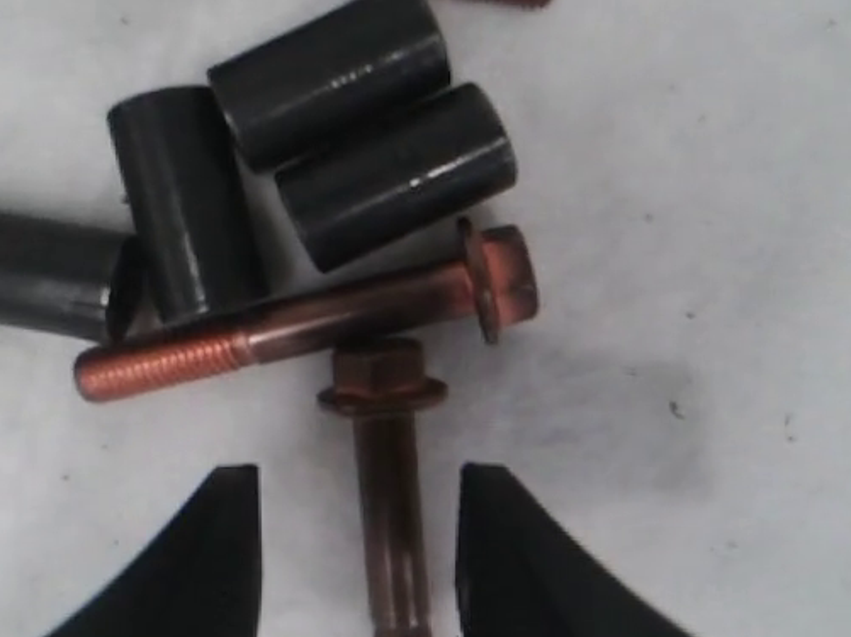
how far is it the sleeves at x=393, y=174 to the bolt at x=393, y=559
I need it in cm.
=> Approximately 6.1 cm
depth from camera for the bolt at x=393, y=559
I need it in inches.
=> Approximately 5.3 in
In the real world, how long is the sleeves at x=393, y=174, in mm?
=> Approximately 35 mm
